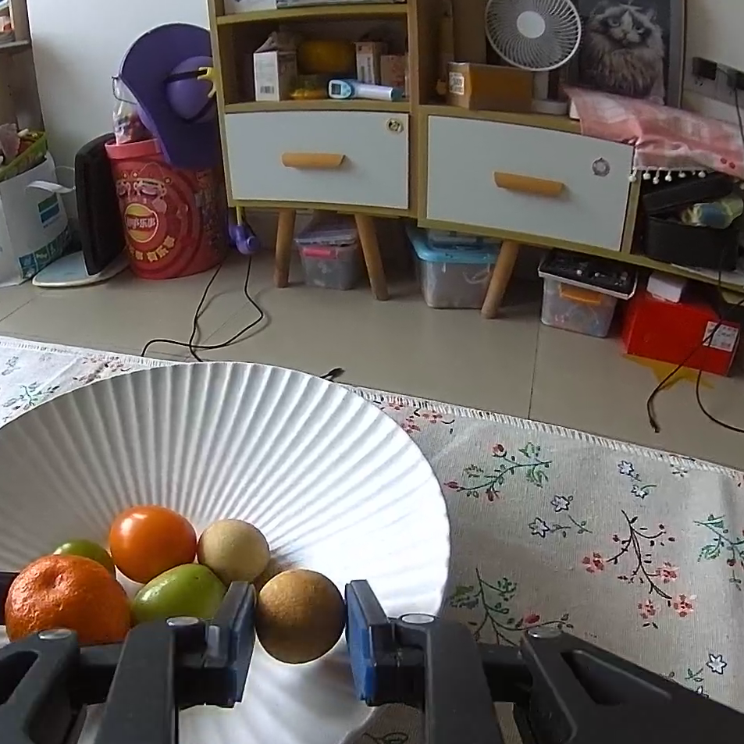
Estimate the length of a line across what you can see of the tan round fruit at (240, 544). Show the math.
True size: about 2.2 cm
Edge pixels: (215, 574), (255, 527)
Size in the image = sqrt((255 - 215)^2 + (574 - 527)^2) = 62 px
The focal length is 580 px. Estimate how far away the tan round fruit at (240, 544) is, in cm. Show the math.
Depth = focal length * true size / size in the image = 580 * 2.2 / 62 = 20.6 cm
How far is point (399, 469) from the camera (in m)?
0.207
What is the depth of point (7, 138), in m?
1.232
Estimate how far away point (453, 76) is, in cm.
80.8
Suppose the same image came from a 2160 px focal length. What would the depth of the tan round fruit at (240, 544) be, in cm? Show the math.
Depth = focal length * true size / size in the image = 2160 * 2.2 / 62 = 76.6 cm
